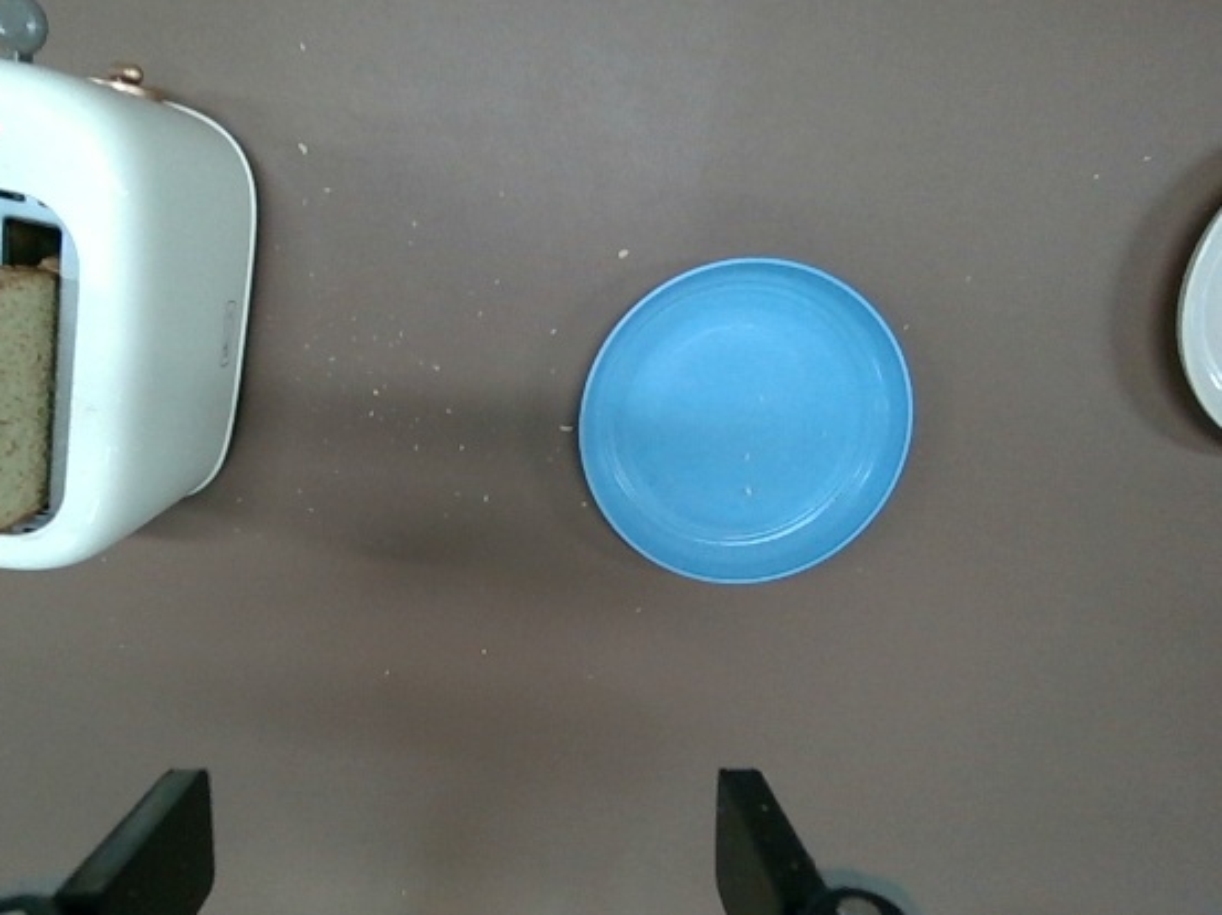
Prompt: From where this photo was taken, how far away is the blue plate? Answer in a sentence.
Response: From where the picture was taken, the blue plate is about 524 millimeters away.

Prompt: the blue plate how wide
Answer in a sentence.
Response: The true width of the blue plate is 198 millimeters.

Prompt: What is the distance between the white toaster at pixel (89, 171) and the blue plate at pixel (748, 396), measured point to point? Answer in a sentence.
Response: Taking depth into account, the white toaster at pixel (89, 171) and the blue plate at pixel (748, 396) are 369 millimeters apart.

